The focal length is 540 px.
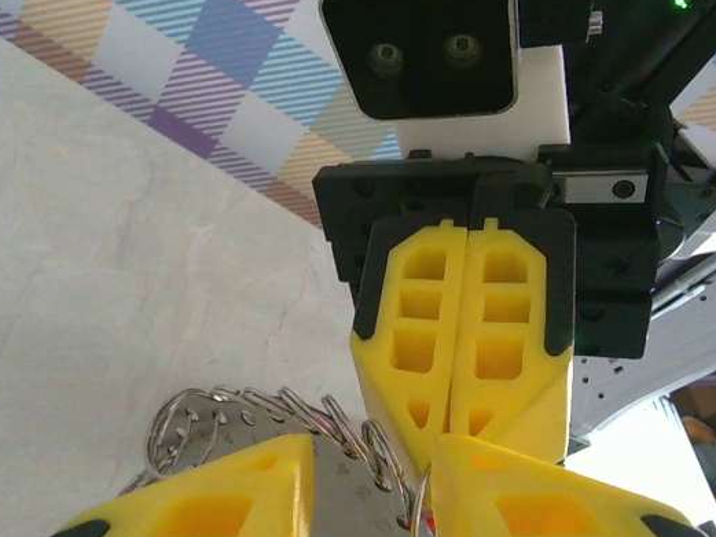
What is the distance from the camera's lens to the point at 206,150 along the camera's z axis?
2.389ft

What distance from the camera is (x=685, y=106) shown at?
629 mm

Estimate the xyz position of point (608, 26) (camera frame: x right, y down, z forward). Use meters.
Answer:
(0.088, -0.085, 0.184)

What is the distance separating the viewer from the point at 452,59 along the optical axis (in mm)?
124

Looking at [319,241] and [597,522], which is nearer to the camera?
[597,522]

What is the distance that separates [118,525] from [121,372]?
402 mm

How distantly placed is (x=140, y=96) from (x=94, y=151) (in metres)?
0.164

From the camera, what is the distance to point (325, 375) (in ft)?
1.812

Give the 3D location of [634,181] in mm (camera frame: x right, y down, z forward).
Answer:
(78, -25, 150)

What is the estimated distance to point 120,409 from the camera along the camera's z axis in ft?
1.351

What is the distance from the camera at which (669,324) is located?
422mm

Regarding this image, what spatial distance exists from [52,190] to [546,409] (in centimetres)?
51.3

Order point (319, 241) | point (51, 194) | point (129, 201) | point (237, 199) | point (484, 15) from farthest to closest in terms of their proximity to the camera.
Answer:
1. point (319, 241)
2. point (237, 199)
3. point (129, 201)
4. point (51, 194)
5. point (484, 15)

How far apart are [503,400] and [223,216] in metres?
0.541

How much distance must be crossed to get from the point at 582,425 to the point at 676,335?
4.47 inches

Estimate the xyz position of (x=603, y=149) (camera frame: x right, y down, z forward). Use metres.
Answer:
(0.071, -0.034, 0.153)

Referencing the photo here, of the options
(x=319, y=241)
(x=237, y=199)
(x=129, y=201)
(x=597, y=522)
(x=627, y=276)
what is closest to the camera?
(x=597, y=522)

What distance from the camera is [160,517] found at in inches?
2.63

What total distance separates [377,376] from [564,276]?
4.8cm

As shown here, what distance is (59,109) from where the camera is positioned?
56.6 centimetres

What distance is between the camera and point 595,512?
0.212 feet

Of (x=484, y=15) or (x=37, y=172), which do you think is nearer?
(x=484, y=15)

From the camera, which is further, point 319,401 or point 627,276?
point 319,401
